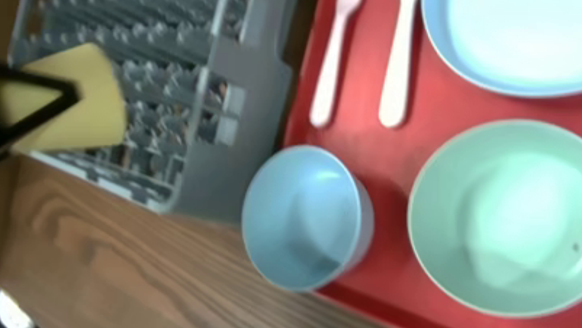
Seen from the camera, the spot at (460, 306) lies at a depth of 34.4 cm.
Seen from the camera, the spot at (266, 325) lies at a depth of 44.7 cm.
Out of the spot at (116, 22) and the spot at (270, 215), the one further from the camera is the spot at (116, 22).
